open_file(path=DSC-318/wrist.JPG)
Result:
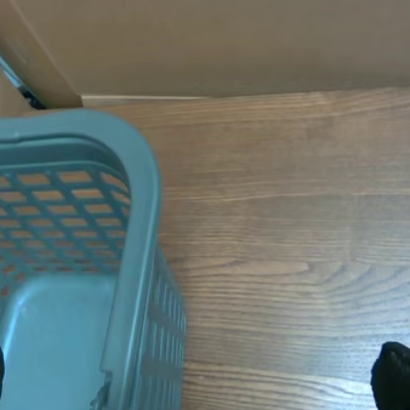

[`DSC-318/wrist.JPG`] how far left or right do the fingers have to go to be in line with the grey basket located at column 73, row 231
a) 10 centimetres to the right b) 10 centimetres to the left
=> b
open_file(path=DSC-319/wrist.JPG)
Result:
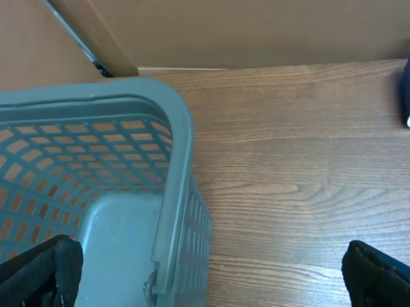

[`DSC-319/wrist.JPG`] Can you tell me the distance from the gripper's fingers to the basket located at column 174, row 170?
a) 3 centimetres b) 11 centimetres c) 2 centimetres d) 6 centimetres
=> b
